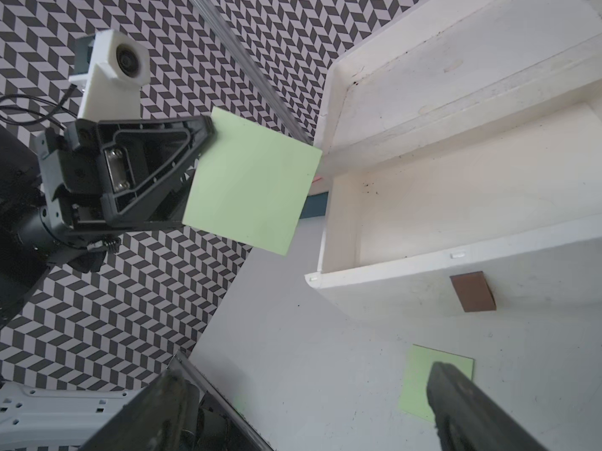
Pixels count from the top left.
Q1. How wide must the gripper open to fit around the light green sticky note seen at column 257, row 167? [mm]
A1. ~75 mm

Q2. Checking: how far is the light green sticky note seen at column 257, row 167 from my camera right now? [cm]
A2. ~18.9 cm

